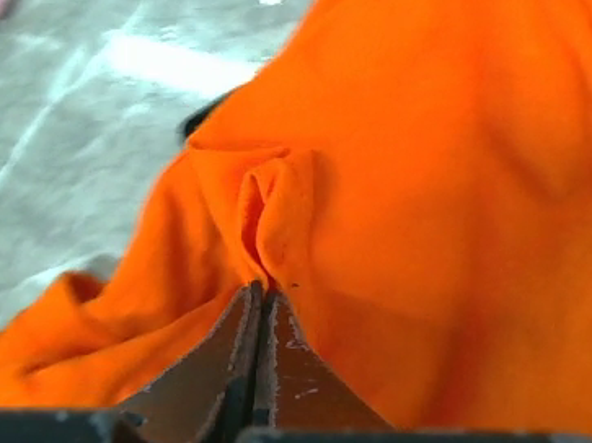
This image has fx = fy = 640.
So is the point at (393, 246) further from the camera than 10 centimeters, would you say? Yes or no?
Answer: yes
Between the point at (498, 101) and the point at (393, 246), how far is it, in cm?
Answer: 4.3
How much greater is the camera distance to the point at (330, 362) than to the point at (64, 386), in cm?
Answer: 2.7
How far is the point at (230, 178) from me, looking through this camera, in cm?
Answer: 15.8
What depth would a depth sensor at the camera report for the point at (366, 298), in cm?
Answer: 16.6
